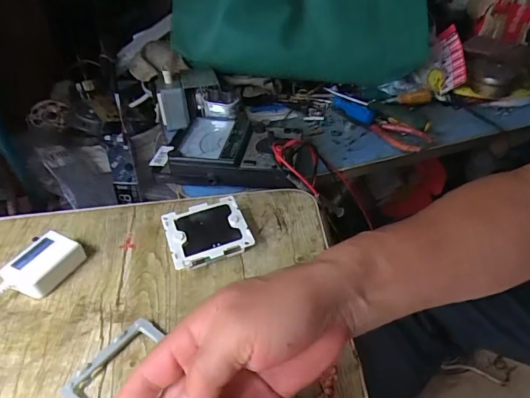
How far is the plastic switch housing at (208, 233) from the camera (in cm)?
44.4
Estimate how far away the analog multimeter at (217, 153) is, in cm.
55.9
